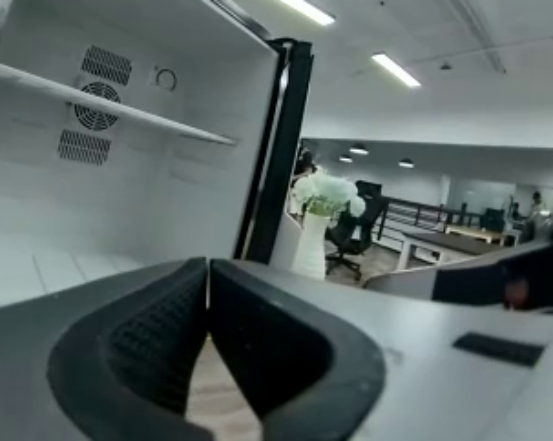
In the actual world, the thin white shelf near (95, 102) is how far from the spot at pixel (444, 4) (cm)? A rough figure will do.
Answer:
Roughly 458 centimeters in a straight line.
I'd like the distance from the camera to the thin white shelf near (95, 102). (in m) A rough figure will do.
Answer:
Depth: 0.23 meters.
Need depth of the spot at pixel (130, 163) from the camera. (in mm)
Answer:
About 455 millimeters.
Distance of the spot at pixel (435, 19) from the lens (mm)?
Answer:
Close to 3260 millimeters.
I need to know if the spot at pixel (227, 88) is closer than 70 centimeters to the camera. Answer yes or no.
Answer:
yes
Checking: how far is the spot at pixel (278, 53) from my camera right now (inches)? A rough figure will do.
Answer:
Roughly 15 inches from the viewpoint.
